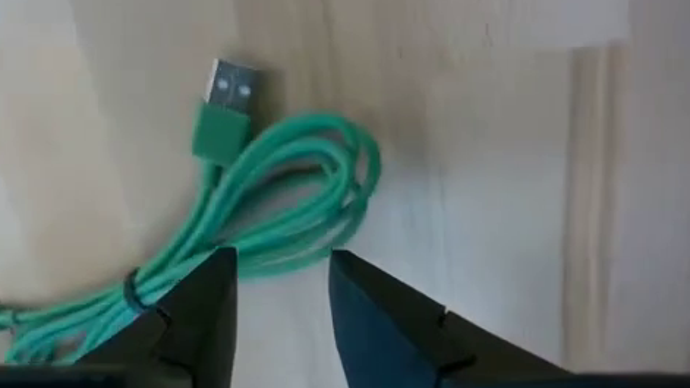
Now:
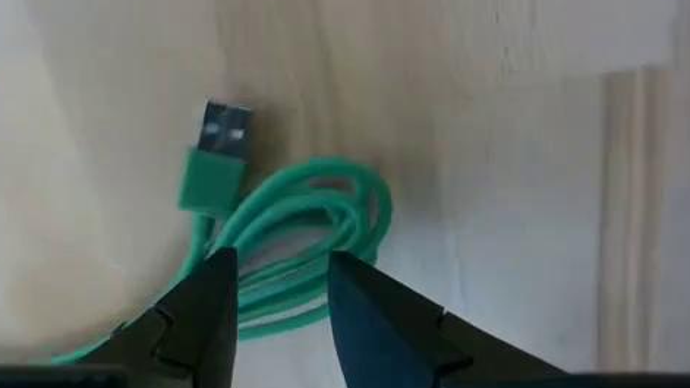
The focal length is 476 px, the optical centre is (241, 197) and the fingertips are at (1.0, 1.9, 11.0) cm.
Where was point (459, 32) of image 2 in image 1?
[446, 9]
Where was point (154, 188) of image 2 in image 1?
[168, 138]
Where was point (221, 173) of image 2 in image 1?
[229, 127]
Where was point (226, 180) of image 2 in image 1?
[233, 133]
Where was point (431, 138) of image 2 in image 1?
[420, 100]
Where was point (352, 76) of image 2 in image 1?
[351, 41]
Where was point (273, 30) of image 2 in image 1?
out of view
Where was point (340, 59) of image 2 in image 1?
[340, 25]
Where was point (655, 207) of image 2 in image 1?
[614, 171]
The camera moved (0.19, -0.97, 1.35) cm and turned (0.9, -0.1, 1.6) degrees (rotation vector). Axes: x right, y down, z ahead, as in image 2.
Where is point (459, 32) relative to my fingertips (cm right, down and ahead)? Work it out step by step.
Match in image 1: (446, 9)
Lens distortion: small
With the camera's turn undone = (446, 9) rotated by (-0.9, 0.1, -1.6) degrees = (441, 12)
Disparity in y = 12 - 32 = -20 px
Pixels from centre = 12 - 197 = -185 px
Depth = (focal length * move down - pixels from centre * move ahead) / disparity = (476 * (-0.97) - (-185) * 1.35) / (-20) = (-461.72 - (-249.75)) / (-20) = -211.97 / (-20) = 10.6 cm
Right of the camera = (x - centre x) * depth / focal length = (459 - 241) * 10.6 / 476 = 4.9 cm
Down from the camera = (y - centre y) * depth / focal length = (32 - 197) * 10.6 / 476 = -3.7 cm
From the fingertips = (right, down, depth) - fingertips = (4.9, -3.7, 10.6) - (1.0, 1.9, 11.0) = (3.9, -5.6, -0.4) cm
Between the fingers? no
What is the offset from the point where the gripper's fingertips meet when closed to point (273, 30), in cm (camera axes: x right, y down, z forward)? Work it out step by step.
Match in image 1: out of view, so can't triangulate
Estimated depth ≈ 10.7 cm
Right of the camera = (x - centre x) * depth / focal length = (273 - 241) * 10.7 / 476 = 0.7 cm
Down from the camera = (y - centre y) * depth / focal length = (30 - 197) * 10.7 / 476 = -3.8 cm
From the fingertips = (right, down, depth) - fingertips = (0.7, -3.8, 10.7) - (1.0, 1.9, 11.0) = (-0.3, -5.7, -0.3) cm
Between the fingers? no
